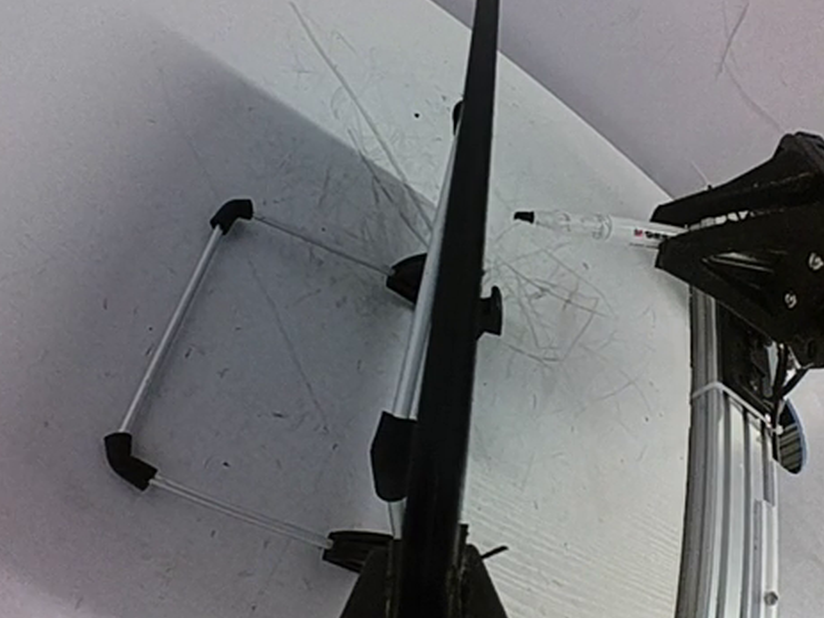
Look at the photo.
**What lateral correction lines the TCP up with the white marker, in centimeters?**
6.4 cm to the right

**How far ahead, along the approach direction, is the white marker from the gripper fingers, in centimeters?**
about 13.9 cm

